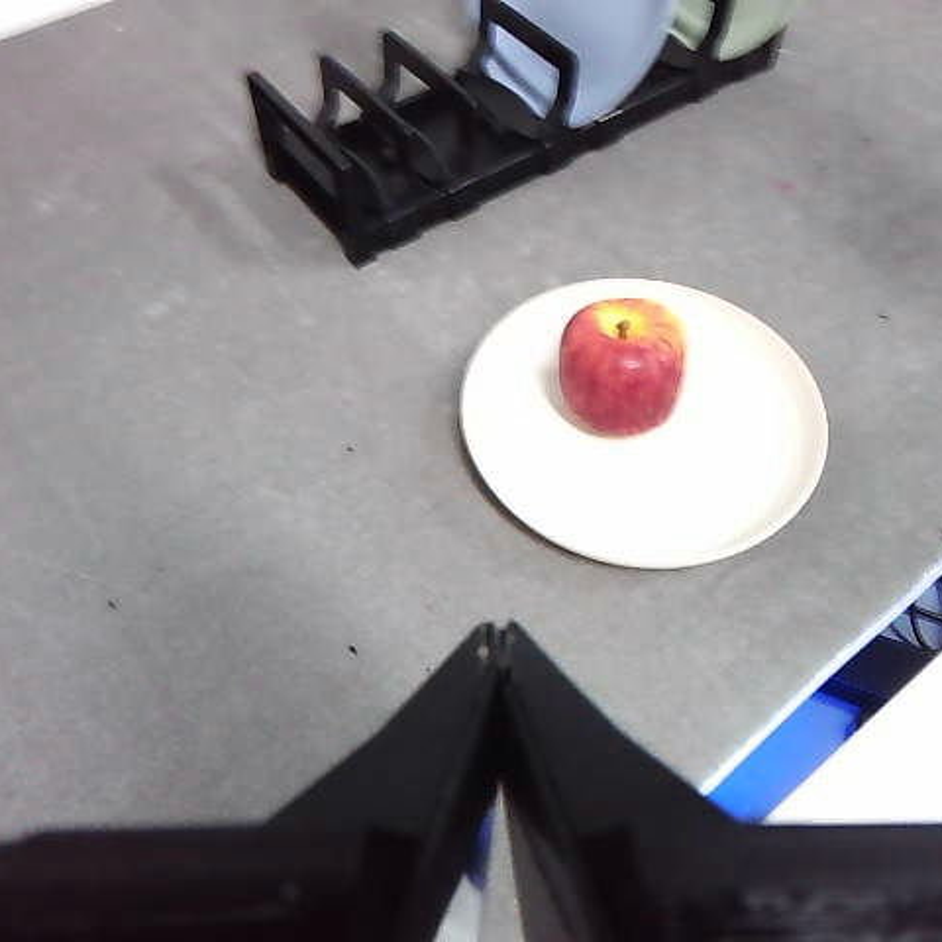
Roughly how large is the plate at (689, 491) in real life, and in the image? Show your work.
Real size ≈ 20.3 cm
Opposite edges: (462, 423), (827, 423)
Size in pixels = 827 − 462 = 365 px
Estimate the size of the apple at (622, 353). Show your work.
Real size ≈ 7.4 cm
Opposite edges: (622, 299), (622, 434)
Size in pixels = 434 − 299 = 135 px
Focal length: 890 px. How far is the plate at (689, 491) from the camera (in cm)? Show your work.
Distance = focal length × real size / size in pixels = 890 × 20.3 / 365 = 49.5 cm
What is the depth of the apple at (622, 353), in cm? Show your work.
Distance = focal length × real size / size in pixels = 890 × 7.4 / 135 = 48.8 cm
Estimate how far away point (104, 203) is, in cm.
61.8
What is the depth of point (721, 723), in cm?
42.0
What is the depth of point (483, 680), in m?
0.11
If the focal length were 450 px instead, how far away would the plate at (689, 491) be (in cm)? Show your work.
Distance = focal length × real size / size in pixels = 450 × 20.3 / 365 = 25.0 cm
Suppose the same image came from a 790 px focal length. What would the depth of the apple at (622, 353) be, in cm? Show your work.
Distance = focal length × real size / size in pixels = 790 × 7.4 / 135 = 43.3 cm
